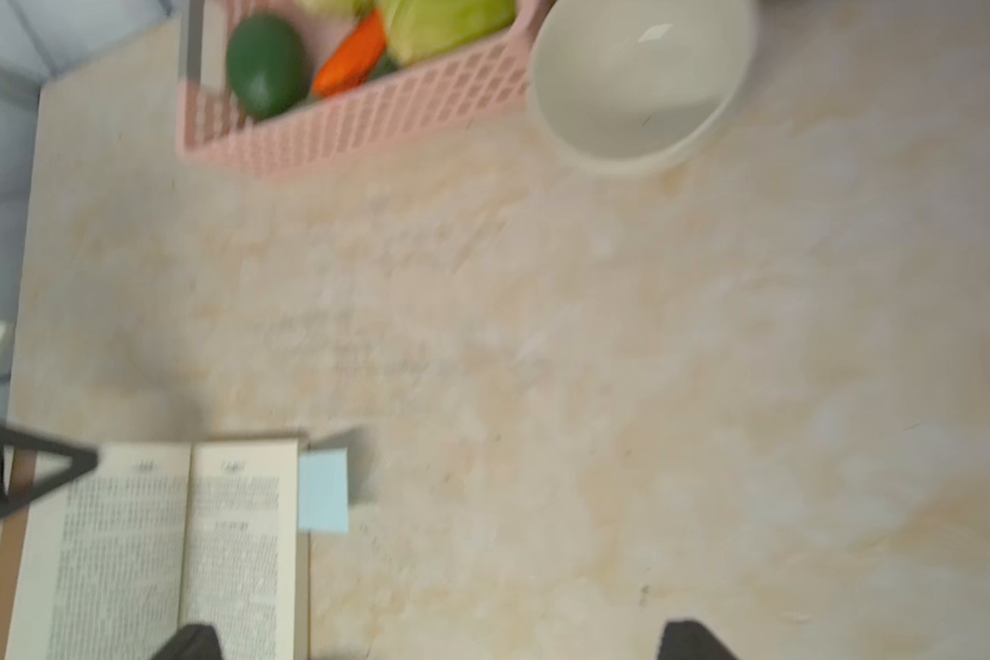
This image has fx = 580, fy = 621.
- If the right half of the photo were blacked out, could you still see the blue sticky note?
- Yes
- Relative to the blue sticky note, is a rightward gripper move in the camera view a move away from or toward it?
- Away from
